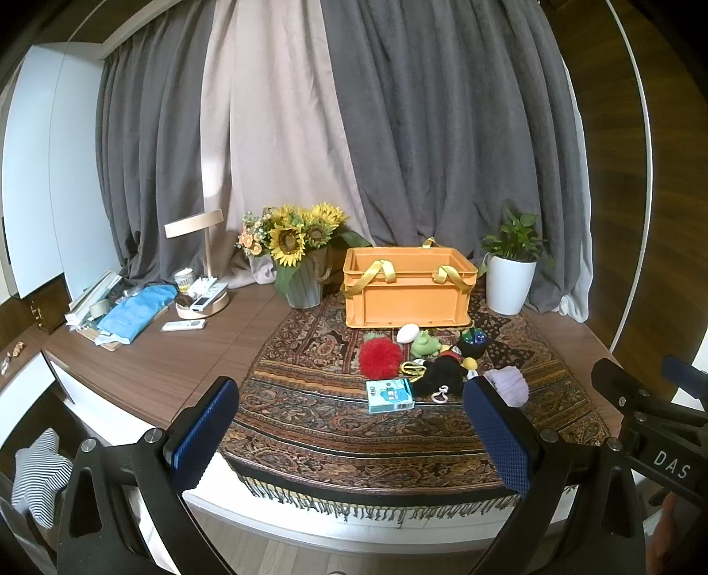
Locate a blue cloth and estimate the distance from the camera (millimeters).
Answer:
(136, 309), 688 millimeters

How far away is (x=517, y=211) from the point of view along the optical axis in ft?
2.026

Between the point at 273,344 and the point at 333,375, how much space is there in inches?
6.77

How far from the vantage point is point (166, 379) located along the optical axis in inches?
18.49

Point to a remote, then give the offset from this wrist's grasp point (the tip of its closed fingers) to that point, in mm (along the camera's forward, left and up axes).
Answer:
(183, 326), offset (517, 460, -37)

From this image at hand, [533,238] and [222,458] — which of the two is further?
[533,238]

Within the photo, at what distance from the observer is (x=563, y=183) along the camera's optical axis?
49.5 centimetres

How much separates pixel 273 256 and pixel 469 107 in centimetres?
70.3

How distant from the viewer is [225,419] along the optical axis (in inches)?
3.53

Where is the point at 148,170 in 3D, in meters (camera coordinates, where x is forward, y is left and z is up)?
(0.694, 0.727, 0.467)

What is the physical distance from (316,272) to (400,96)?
53.1cm

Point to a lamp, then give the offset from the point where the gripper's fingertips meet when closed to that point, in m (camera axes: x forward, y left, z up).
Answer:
[194,224], offset (0.470, 0.403, 0.231)

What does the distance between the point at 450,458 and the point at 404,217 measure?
2.041 ft

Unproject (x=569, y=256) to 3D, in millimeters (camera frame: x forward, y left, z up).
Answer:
(552, -588, 118)

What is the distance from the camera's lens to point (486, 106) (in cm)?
54.3

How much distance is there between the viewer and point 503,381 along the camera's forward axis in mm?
369

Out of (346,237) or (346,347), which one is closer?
(346,347)

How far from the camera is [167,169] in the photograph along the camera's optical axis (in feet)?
2.275

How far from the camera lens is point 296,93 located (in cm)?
59.4

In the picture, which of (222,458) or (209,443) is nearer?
(209,443)
